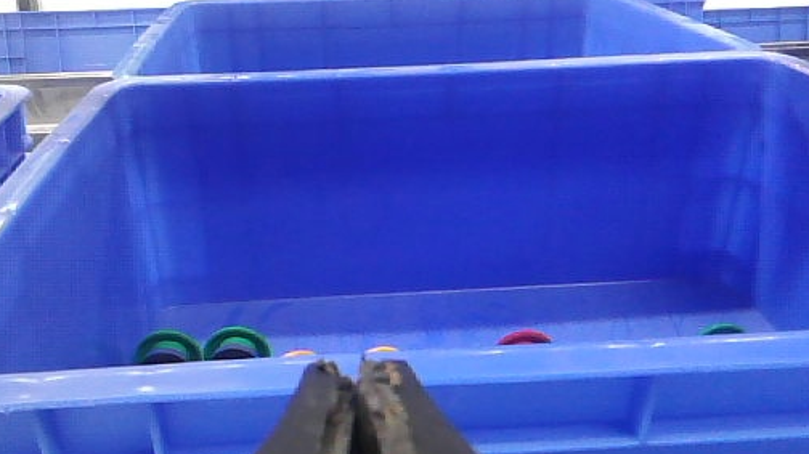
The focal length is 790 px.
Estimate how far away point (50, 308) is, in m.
0.329
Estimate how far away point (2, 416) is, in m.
0.204
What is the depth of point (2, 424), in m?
0.205
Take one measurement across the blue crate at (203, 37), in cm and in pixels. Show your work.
Physical span ~ 42.1 cm
Edge pixels: (140, 39), (689, 20)
Apparent span = sqrt((689 - 140)**2 + (39 - 20)**2) = 549 px
